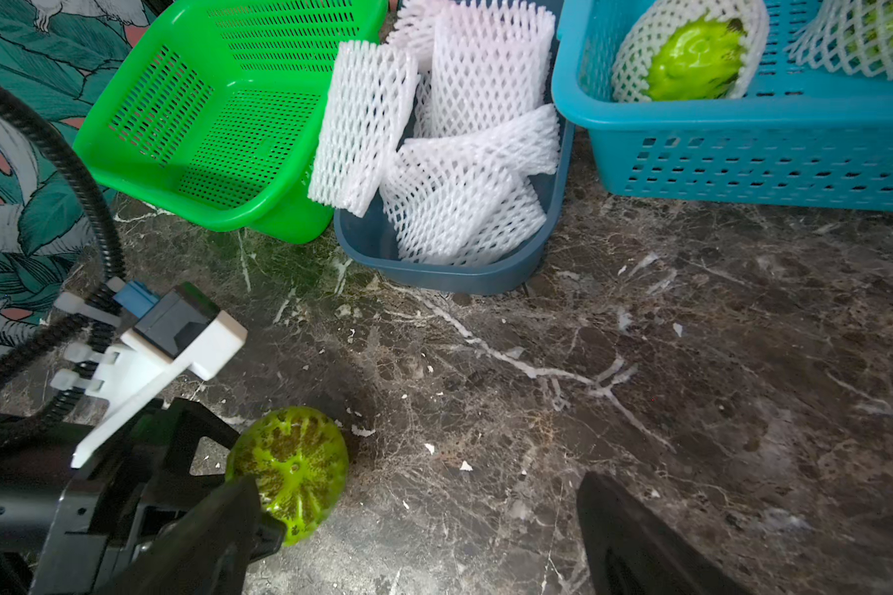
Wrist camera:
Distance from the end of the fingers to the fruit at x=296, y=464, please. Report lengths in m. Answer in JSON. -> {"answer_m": 0.138}
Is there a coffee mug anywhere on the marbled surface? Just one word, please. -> No
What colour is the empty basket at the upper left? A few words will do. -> Bright green
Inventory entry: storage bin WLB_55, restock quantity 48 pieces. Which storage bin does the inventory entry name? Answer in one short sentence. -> The entry names storage bin WLB_55.
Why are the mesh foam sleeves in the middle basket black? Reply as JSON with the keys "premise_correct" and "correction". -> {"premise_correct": false, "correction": "The mesh foam sleeves in the middle basket are white, not black."}
